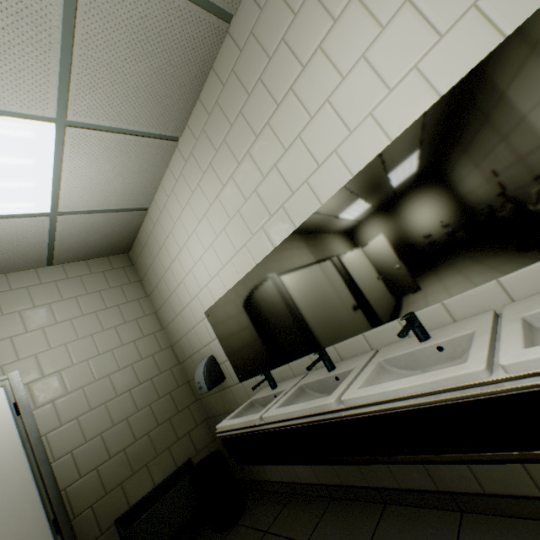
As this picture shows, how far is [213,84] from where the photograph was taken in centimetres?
206

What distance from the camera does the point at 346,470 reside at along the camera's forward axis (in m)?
2.04

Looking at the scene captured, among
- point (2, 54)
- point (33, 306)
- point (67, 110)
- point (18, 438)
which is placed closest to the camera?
point (2, 54)

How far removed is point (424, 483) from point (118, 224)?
3.56 metres

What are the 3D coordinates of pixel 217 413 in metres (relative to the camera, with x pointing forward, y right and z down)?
(3.16, -0.62, 1.67)

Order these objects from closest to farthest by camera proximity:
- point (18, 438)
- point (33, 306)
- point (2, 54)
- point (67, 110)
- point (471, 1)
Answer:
1. point (471, 1)
2. point (2, 54)
3. point (18, 438)
4. point (67, 110)
5. point (33, 306)

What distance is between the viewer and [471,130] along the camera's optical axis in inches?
45.4

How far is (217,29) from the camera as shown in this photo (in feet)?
5.94

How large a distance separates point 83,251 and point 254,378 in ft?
8.23

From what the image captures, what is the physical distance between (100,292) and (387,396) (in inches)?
135

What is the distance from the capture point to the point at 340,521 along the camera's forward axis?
6.31 feet

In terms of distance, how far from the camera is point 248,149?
6.49ft

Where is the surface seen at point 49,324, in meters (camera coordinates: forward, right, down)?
(2.88, -2.36, 0.58)

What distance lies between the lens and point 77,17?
4.63 feet

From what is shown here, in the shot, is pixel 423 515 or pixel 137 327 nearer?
pixel 423 515

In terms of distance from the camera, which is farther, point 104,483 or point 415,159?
point 104,483

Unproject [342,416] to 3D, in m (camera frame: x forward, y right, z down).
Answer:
(1.21, 0.33, 0.66)

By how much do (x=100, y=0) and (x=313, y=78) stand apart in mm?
1175

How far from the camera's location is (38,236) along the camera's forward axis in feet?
8.63

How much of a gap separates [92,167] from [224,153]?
1.13m

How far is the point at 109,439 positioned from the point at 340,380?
2531 millimetres

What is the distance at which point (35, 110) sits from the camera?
1682 mm

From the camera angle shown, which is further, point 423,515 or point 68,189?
point 68,189
